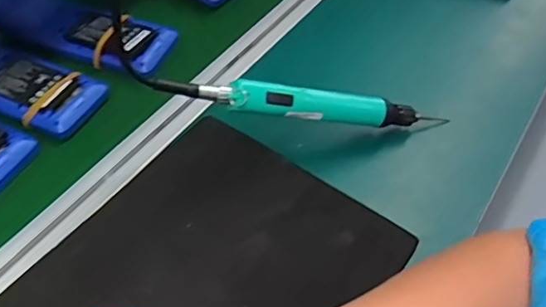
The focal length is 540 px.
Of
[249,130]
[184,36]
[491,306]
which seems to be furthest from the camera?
[184,36]

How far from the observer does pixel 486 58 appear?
28.87 inches

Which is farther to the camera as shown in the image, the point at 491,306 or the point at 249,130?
the point at 249,130

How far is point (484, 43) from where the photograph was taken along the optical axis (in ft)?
2.33

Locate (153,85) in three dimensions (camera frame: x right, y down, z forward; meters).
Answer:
(-0.102, -0.058, 0.461)

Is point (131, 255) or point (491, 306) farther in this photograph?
point (131, 255)

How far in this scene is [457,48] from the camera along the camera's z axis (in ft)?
2.40

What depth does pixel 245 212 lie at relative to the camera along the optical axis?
19.39 inches

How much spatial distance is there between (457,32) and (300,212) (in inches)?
14.30

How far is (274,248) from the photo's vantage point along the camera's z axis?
0.48 m

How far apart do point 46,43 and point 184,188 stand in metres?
0.27

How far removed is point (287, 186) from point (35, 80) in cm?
30.0

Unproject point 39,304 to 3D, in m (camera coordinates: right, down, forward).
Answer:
(-0.187, 0.121, 0.434)

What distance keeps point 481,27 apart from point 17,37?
0.57 m

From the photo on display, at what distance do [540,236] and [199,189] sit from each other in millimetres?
283

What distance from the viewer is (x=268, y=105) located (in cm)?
48.5

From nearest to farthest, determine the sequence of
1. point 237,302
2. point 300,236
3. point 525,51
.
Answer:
1. point 237,302
2. point 300,236
3. point 525,51

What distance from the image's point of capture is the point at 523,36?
2.265 ft

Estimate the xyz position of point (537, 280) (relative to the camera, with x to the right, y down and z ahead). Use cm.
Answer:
(16.8, 8.1, 34.4)

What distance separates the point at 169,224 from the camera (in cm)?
47.8

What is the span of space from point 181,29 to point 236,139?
30.8 cm

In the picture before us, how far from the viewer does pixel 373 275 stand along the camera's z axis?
1.543ft
